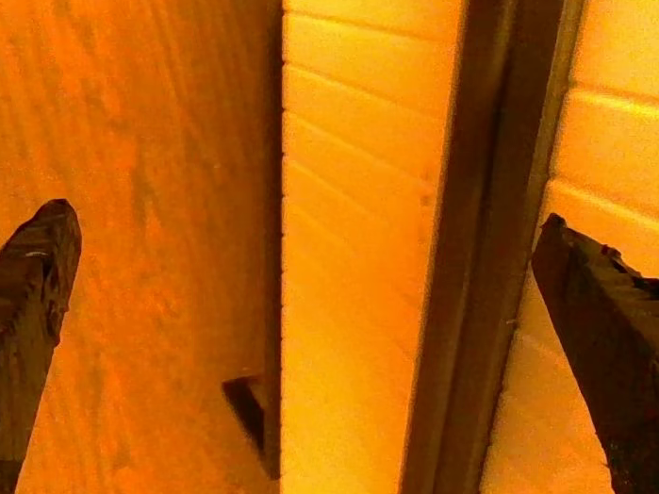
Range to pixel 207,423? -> 486 mm.
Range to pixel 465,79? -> 149 mm.
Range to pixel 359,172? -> 232 mm.
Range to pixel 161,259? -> 407 mm.
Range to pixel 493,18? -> 140 mm.
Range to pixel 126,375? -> 430 mm.
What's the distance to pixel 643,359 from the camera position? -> 95 mm.
